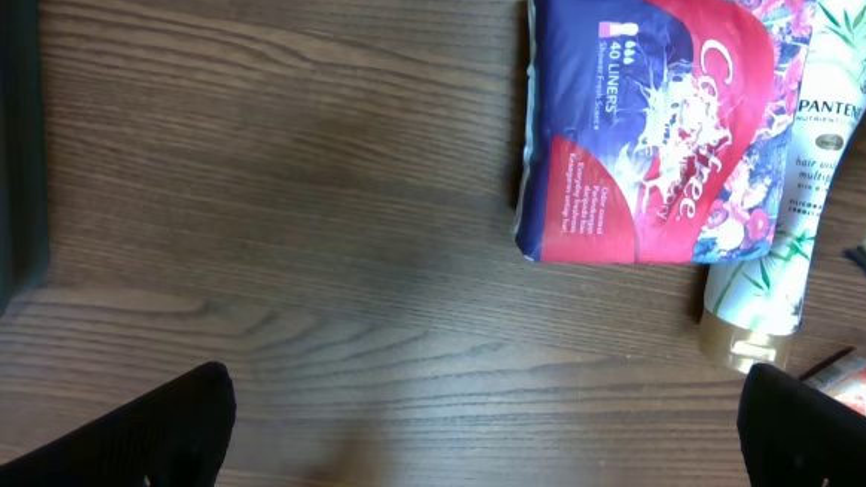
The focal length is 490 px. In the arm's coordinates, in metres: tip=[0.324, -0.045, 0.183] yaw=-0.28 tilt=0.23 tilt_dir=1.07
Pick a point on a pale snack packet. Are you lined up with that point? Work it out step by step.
Pale snack packet: at (854, 380)
Going straight down, the gripper lands at: (459, 201)
Error right in the image: about 0.249 m
Error up in the image: about -0.112 m
Image right, in the arm's axes = (cos(yaw), sin(yaw)) = (cos(-0.28), sin(-0.28)) = (0.961, -0.276)
Image up, in the arm's axes = (-sin(yaw), cos(yaw)) = (0.276, 0.961)
Move = error right * image right + error up * image up = 0.249 * (0.961, -0.276) + (-0.112) * (0.276, 0.961) = (0.208, -0.176) m
New position = tip + move = (0.324, -0.045) + (0.208, -0.176) = (0.532, -0.221) m
Length of the move = sqrt(0.208^2 + (-0.176)^2) = 0.272 m
Lined up (within 0.02 m)? 0.272 >= 0.02, so no
